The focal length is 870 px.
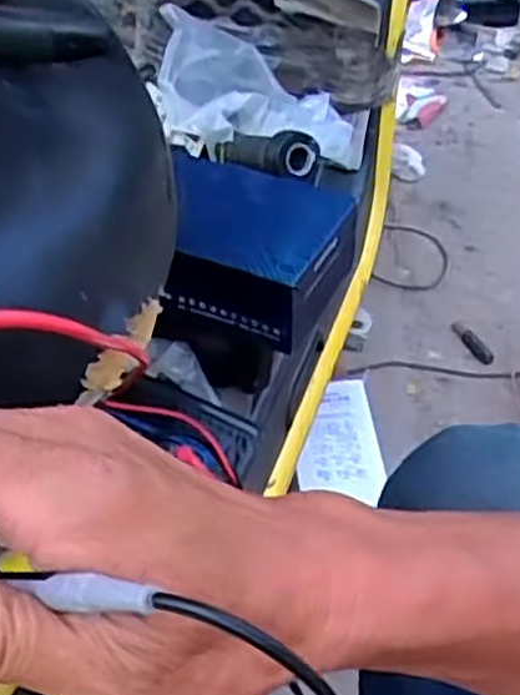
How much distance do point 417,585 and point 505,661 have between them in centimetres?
5.6

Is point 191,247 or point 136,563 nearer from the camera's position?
point 136,563

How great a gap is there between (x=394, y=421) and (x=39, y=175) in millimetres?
832

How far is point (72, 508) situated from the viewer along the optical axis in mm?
198

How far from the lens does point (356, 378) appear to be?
1114 mm

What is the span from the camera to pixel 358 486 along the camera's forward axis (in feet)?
3.299

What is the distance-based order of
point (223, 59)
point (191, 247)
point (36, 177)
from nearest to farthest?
point (36, 177), point (191, 247), point (223, 59)

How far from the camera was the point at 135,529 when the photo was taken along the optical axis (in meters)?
0.204

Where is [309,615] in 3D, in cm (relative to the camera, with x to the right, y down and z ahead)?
(1.4, 7.4, 23.8)

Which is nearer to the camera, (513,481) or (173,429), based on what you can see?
(513,481)

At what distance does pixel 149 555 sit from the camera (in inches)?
8.04

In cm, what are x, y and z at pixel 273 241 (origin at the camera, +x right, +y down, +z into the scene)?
(0.9, -6.7, 55.2)

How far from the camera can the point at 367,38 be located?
2.661 ft

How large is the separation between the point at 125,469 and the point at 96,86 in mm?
209

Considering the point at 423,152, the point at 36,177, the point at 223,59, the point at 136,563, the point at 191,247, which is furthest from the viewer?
the point at 423,152

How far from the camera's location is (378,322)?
1.217 metres

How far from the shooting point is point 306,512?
0.263m

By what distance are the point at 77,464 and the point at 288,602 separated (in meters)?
0.072

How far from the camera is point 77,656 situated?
19.9 cm

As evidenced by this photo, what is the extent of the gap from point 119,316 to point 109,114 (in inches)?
4.25

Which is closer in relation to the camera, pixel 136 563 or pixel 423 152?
pixel 136 563

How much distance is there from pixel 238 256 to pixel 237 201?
0.061m

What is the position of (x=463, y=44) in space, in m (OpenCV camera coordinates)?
(0.395, -0.588, 1.707)
